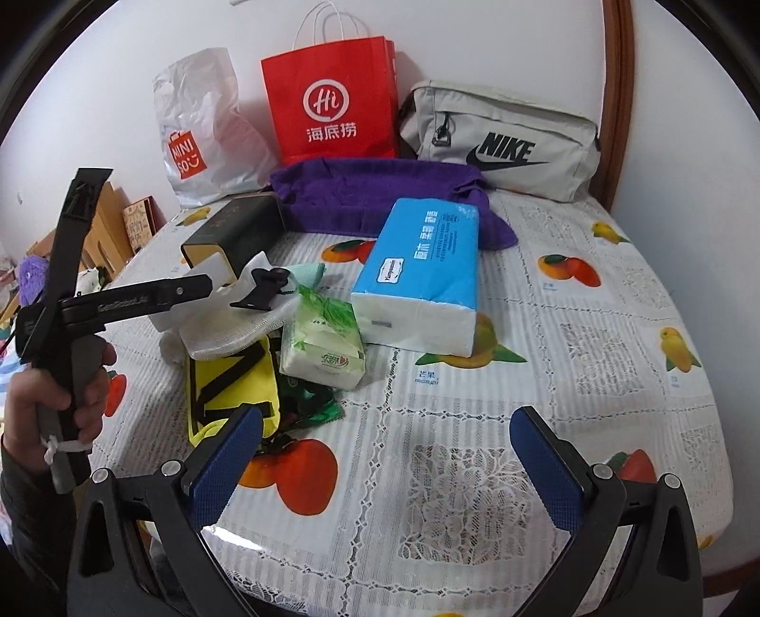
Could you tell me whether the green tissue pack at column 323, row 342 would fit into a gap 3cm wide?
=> no
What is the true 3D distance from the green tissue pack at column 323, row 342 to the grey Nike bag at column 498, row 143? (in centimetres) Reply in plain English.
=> The segment joining the green tissue pack at column 323, row 342 and the grey Nike bag at column 498, row 143 has a length of 42.5cm.
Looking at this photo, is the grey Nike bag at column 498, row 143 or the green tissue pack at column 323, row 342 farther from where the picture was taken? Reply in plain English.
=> Depth comparison of the grey Nike bag at column 498, row 143 and the green tissue pack at column 323, row 342: the farther is the grey Nike bag.
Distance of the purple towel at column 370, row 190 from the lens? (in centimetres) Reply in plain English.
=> The range from the camera to the purple towel at column 370, row 190 is 43.7cm.
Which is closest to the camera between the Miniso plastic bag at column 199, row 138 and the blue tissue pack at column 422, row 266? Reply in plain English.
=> For the Miniso plastic bag at column 199, row 138 versus the blue tissue pack at column 422, row 266, closer to the camera is the blue tissue pack.
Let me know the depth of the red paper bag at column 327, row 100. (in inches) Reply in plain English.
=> The range from the camera to the red paper bag at column 327, row 100 is 15.7in.
